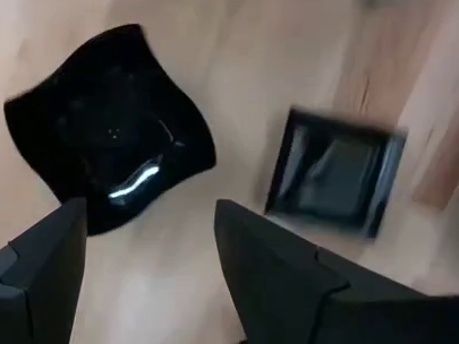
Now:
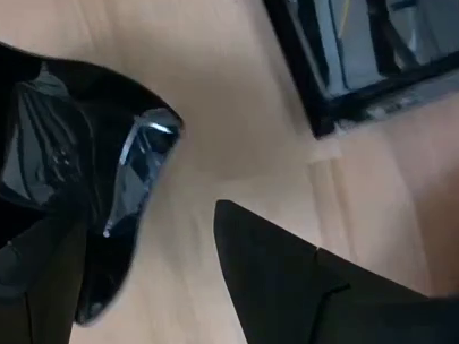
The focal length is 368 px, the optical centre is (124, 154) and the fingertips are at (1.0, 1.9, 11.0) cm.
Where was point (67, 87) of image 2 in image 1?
[150, 95]
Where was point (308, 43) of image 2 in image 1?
[288, 171]
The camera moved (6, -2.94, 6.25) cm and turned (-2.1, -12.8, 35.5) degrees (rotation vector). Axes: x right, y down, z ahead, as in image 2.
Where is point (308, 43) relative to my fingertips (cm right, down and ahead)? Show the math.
Match in image 1: (288, 171)
Lens distortion: small
With the camera's turn undone = (288, 171) rotated by (2.1, 12.8, -35.5) degrees = (366, 20)
Parallax in x = 366 - 308 = 58 px
Pixels from centre = 366 - 124 = 242 px
Depth = (focal length * move right - pixels from centre * move ahead) / parallax = (368 * 6 - 242 * 6.25) / 58 = (2208 - 1512.5) / 58 = 695.5 / 58 = 12.0 cm
Right of the camera = (x - centre x) * depth / focal length = (308 - 124) * 12.0 / 368 = 6.0 cm
Down from the camera = (y - centre y) * depth / focal length = (43 - 154) * 12.0 / 368 = -3.6 cm
Offset = (right, down, depth) - fingertips = (6.0, -3.6, 12.0) - (1.0, 1.9, 11.0) = (5.0, -5.5, 1.0) cm
Would the fingertips close on that exact spot? no
